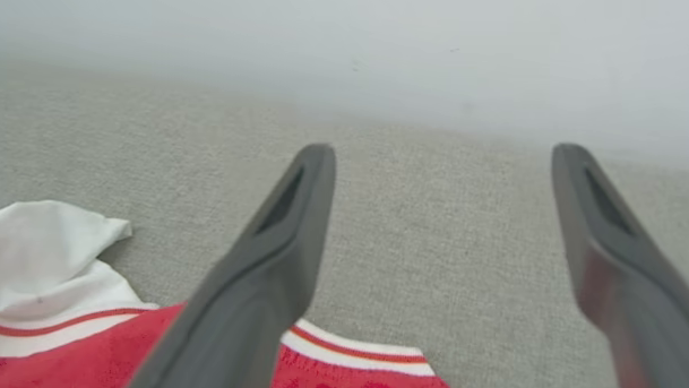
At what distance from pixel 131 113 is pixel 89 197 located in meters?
0.100

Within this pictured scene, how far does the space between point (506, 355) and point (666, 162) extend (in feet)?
1.347

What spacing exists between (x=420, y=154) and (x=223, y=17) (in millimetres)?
354

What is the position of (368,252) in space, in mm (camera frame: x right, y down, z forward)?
(14, 31, 307)

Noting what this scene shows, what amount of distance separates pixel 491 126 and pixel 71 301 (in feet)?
1.439

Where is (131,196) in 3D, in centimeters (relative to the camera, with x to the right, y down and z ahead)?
(-12.4, 0.0, 35.5)

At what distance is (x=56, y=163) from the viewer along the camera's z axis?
38.4 centimetres

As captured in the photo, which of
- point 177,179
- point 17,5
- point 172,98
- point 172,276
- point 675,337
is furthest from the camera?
point 17,5

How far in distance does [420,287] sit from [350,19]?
0.370 meters

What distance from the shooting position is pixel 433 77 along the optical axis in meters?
0.581

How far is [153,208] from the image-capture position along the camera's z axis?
0.344 meters

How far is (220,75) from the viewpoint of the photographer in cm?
68.2

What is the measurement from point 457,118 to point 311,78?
0.175 metres

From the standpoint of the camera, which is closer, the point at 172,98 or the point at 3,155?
the point at 3,155

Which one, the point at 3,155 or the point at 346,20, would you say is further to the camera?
the point at 346,20

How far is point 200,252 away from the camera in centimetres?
31.4

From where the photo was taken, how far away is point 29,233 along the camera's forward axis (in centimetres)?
28.6

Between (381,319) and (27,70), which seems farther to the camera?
(27,70)

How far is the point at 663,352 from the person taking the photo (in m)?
0.066

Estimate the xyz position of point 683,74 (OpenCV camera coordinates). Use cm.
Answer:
(32.9, -11.4, 47.9)

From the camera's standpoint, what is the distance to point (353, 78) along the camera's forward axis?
620 millimetres

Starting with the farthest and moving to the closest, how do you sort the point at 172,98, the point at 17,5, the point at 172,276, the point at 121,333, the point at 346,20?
the point at 17,5, the point at 346,20, the point at 172,98, the point at 172,276, the point at 121,333

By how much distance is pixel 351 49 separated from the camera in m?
0.595
